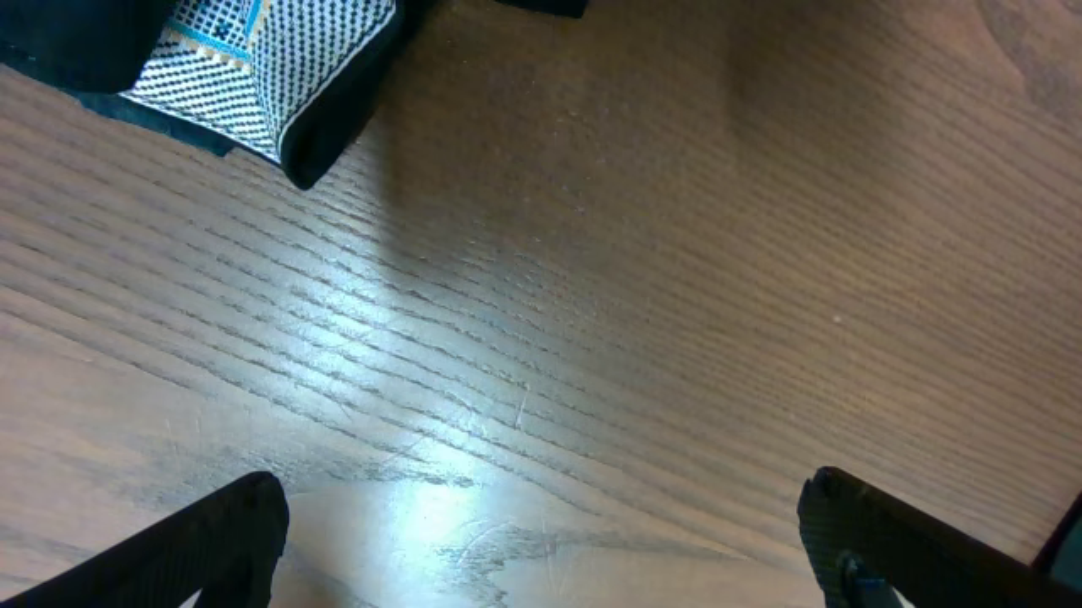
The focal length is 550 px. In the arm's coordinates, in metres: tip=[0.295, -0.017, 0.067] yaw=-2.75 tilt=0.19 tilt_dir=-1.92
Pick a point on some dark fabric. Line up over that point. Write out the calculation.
Dark fabric: pixel (76, 43)
Spot straight below the gripper: (508, 334)
Error right in the picture ≈ -0.075 m
Error up in the picture ≈ 0.074 m
Picture right, in the arm's axes = (cos(yaw), sin(yaw)) = (cos(-2.75), sin(-2.75)) = (-0.924, -0.382)
Picture up, in the arm's axes = (-sin(yaw), cos(yaw)) = (0.382, -0.924)
Move = error right × picture right + error up × picture up = -0.075 × (-0.924, -0.382) + 0.074 × (0.382, -0.924) = (0.098, -0.040) m
Target = tip + move = (0.295, -0.017) + (0.098, -0.040) = (0.393, -0.057) m
Distance to move = √(0.098² + (-0.040)²) = 0.106 m
Lined up before the move (within 0.02 m)? 0.106 ≥ 0.02, so no
